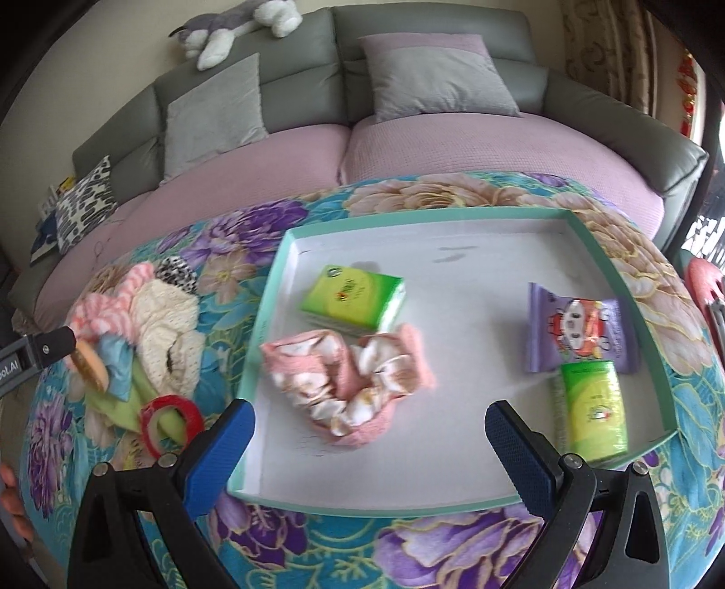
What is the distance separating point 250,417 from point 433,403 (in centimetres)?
11.2

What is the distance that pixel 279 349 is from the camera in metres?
0.154

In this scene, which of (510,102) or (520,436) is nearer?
(520,436)

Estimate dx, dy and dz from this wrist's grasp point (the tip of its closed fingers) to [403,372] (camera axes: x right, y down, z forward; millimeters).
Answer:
(19, -6, 28)

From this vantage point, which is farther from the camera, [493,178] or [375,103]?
[375,103]

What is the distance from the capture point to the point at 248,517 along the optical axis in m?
0.138

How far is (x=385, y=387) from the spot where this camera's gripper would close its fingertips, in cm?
2.5

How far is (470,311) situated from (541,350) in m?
0.064

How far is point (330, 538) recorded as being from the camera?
12.7 cm

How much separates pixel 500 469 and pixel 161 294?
32.2cm

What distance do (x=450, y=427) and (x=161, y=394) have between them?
0.723 feet

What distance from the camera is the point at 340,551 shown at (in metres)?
0.121

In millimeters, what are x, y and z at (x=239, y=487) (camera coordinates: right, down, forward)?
(-76, 100, 132)

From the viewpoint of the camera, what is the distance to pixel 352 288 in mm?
200

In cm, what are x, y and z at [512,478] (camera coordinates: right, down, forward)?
(5.1, 5.6, 7.7)

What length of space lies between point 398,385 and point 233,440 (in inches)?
3.76

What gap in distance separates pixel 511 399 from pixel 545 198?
278 mm

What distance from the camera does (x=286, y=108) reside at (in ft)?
2.244

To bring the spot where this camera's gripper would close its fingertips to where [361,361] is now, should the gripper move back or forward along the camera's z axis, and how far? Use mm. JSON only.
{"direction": "forward", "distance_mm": 29}

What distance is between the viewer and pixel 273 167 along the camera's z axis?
478mm

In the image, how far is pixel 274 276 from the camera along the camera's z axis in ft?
0.740

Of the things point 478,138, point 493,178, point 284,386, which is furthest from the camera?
point 478,138

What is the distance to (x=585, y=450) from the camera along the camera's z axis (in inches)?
4.23

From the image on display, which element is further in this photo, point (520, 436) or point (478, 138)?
point (478, 138)

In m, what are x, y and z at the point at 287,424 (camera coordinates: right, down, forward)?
(-0.054, 0.071, 0.175)

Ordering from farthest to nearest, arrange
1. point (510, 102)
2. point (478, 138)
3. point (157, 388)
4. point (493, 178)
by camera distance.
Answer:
point (510, 102)
point (478, 138)
point (493, 178)
point (157, 388)

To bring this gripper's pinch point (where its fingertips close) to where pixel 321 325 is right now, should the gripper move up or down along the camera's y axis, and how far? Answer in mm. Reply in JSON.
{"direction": "up", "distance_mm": 33}
